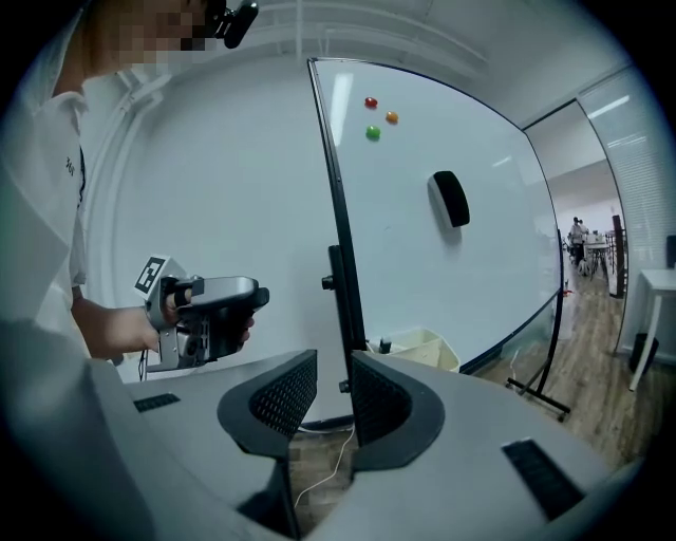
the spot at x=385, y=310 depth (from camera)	264 mm
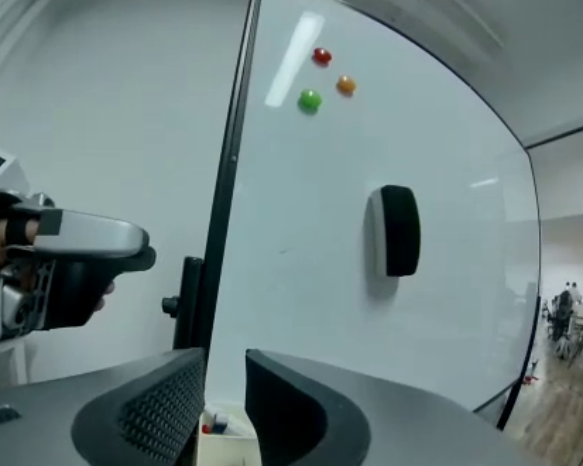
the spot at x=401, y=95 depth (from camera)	365 mm
